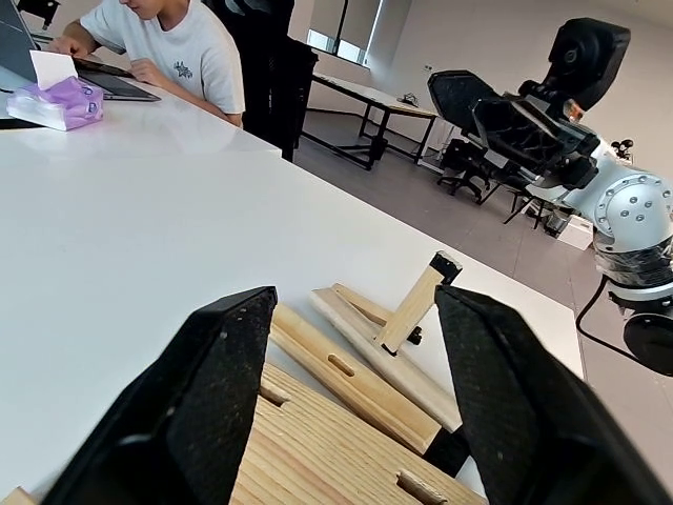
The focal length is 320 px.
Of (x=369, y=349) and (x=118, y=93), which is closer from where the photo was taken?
(x=369, y=349)

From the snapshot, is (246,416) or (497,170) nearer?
(246,416)

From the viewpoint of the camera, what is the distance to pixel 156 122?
70.3 cm

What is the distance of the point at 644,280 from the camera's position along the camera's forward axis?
28.0 cm

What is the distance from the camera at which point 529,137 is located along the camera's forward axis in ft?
0.72

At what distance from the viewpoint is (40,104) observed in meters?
0.51

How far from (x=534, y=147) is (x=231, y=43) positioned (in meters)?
1.16

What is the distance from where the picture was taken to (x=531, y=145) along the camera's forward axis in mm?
223

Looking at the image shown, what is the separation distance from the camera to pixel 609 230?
27.1 cm

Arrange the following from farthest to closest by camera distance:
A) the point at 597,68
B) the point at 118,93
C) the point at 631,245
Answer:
the point at 118,93 → the point at 631,245 → the point at 597,68

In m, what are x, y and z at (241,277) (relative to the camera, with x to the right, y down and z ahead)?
(-0.127, 0.005, 0.382)

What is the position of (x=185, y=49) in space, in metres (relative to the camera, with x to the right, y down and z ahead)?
(-0.497, -0.687, 0.981)

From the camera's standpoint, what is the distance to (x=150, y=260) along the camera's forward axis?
35.6cm

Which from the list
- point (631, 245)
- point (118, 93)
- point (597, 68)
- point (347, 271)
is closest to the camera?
point (597, 68)

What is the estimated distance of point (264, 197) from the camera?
57.4cm

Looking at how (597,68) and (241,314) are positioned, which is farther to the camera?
(597,68)

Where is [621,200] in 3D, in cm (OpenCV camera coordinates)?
(22.4, -5.9, 25.9)

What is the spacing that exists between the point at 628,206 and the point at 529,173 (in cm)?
9.6

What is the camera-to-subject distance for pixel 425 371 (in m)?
0.35

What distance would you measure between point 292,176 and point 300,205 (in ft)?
0.47

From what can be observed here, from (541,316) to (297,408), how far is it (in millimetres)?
463

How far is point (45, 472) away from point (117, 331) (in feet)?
0.37

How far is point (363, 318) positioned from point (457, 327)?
0.30m
